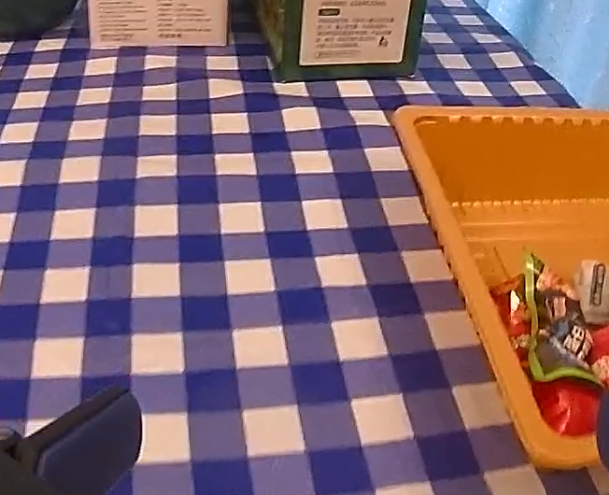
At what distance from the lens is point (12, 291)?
0.394 metres

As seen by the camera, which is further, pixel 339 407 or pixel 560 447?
pixel 339 407

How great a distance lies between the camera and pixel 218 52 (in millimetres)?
633

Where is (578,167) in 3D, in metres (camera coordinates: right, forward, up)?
(0.202, 0.486, 0.059)

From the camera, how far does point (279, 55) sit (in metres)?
0.581

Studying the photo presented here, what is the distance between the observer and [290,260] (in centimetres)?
43.4

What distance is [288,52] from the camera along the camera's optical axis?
0.578 meters

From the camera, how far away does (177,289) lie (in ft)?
1.341

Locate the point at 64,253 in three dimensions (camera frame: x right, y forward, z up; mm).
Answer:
(-151, 422, -4)

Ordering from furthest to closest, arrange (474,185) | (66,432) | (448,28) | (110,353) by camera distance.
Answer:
(448,28), (474,185), (110,353), (66,432)

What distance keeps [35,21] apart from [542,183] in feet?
1.638

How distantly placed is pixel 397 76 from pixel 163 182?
0.832 feet

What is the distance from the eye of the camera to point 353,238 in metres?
0.454

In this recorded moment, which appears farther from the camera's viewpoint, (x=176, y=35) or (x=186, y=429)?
(x=176, y=35)

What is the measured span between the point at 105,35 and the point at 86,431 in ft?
1.918

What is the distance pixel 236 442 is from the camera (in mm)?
334

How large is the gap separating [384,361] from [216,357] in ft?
0.301
